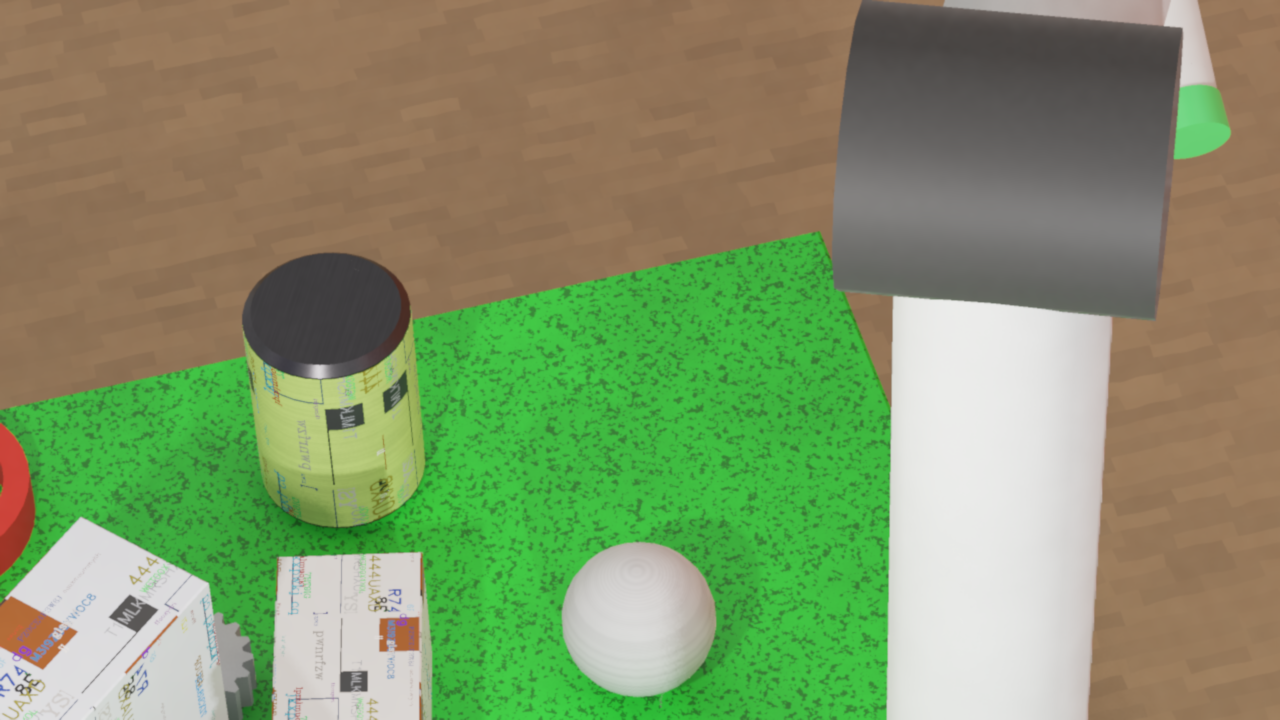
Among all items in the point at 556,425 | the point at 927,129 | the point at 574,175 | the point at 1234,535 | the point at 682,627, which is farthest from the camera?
the point at 574,175

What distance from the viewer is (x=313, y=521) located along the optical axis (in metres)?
2.289

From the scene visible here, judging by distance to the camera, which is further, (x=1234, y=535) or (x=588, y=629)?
(x=1234, y=535)

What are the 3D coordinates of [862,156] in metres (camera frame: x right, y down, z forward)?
(0.067, -0.061, 1.537)

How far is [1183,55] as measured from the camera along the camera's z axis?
202.1 cm

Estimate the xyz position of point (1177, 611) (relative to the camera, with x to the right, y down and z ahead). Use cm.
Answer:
(32.2, 15.1, 306.6)

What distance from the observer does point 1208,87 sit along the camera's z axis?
201.8 cm

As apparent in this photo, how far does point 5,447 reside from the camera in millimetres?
2300

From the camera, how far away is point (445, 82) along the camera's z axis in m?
3.377

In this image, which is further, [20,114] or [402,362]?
[20,114]

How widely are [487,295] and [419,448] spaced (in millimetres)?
962

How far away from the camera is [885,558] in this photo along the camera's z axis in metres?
2.274

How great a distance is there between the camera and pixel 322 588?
7.153 feet

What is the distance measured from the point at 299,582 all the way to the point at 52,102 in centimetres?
124.5

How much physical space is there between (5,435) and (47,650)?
0.290 metres

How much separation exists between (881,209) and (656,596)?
662 mm

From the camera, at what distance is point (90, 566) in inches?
81.05
